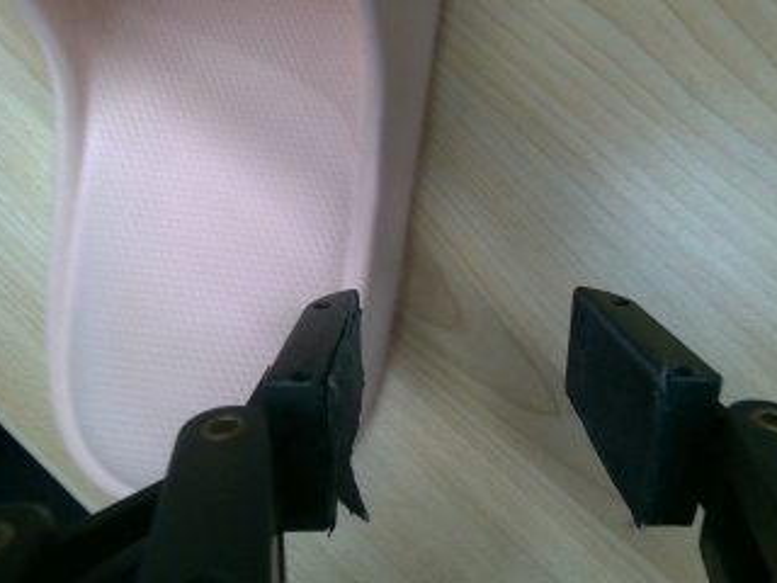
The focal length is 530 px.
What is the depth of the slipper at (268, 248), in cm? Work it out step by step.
Actual span ≈ 8.9 cm
Edges: (54, 248), (401, 248)
Span in pixels = 401 − 54 = 347 px
Distance from the camera = focal length × actual span / span in pixels = 530 × 8.9 / 347 = 13.6 cm
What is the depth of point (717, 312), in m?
0.159
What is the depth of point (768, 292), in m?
0.158
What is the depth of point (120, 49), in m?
0.133
